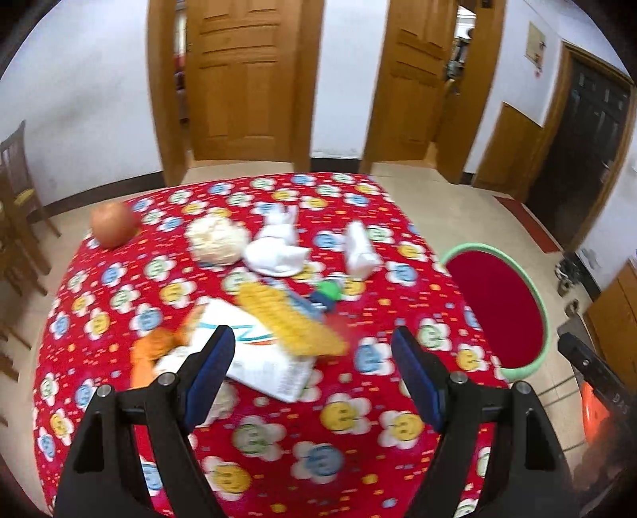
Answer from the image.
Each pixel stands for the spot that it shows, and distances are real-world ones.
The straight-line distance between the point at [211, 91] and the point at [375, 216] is 1.63 meters.
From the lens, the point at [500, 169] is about 1.73 meters away.
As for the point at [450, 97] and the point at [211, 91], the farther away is the point at [450, 97].
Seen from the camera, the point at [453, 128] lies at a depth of 1.64 meters.
